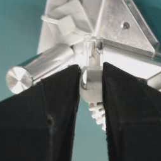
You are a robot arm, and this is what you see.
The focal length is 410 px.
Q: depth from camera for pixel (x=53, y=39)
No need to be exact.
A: about 21 centimetres
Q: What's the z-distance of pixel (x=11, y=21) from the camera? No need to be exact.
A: about 25 centimetres
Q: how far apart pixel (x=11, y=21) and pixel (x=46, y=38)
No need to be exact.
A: about 5 centimetres
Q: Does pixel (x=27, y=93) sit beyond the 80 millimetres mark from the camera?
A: yes
